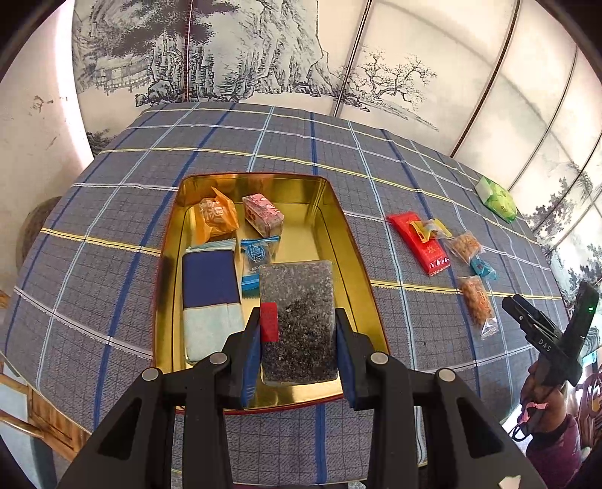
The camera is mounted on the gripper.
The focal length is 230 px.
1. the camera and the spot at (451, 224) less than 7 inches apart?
No
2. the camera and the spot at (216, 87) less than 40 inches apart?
Yes
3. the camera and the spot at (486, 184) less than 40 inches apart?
Yes
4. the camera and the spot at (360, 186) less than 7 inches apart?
No
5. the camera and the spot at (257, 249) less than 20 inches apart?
Yes
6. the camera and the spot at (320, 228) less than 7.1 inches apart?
No
